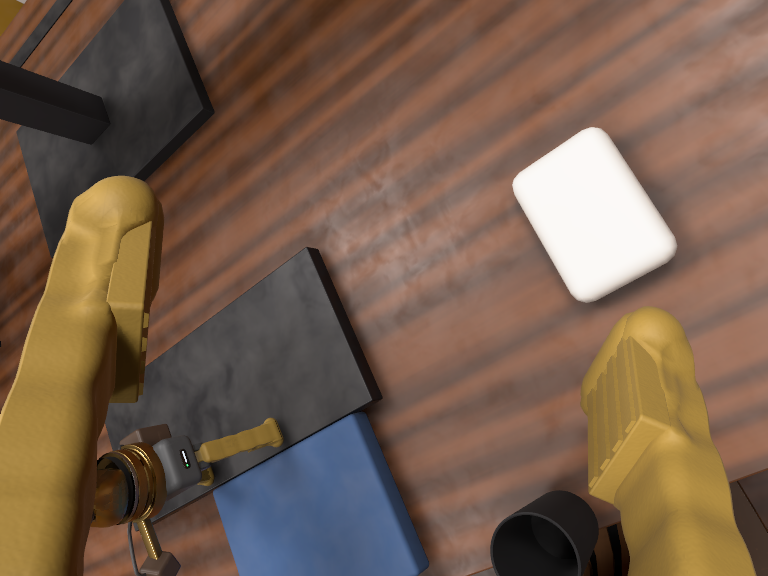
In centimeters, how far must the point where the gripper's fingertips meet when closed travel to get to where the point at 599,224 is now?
38.1

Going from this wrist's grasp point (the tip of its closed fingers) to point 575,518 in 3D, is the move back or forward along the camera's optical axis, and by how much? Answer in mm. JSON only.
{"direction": "forward", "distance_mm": 310}

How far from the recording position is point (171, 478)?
52.6cm

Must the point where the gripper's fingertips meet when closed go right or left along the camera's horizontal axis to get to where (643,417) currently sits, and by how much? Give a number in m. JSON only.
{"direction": "right", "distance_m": 0.044}

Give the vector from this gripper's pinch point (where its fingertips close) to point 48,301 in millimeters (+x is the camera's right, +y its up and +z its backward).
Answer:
(-53, 0, 46)

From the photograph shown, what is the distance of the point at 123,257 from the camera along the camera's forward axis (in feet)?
0.335

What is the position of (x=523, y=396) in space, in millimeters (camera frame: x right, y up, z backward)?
(124, -97, -526)

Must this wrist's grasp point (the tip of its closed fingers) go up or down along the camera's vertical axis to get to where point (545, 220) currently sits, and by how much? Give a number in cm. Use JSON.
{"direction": "up", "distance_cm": 5.8}

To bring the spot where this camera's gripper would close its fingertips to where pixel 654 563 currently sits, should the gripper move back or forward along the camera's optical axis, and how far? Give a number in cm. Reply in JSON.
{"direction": "back", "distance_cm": 4.8}

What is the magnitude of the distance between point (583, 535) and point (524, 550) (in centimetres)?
6.3

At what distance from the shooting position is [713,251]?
45.7 centimetres

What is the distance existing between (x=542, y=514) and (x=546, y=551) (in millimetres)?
98

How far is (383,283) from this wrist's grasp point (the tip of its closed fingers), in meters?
0.471

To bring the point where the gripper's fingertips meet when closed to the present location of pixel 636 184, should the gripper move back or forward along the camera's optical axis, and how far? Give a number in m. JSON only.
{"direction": "forward", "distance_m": 0.330}

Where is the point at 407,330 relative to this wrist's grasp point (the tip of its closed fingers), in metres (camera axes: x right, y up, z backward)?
(0.022, -0.041, -0.454)

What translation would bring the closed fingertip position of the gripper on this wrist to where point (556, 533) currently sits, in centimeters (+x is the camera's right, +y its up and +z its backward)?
(14.3, -20.4, -36.0)

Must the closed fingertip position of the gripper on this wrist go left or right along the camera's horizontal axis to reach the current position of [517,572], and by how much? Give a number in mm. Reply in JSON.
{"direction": "right", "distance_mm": 101}

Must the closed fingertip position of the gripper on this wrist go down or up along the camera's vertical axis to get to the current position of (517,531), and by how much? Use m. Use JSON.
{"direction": "down", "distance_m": 0.196}

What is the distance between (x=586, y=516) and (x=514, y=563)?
68 mm

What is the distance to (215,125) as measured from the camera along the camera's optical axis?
0.746 m
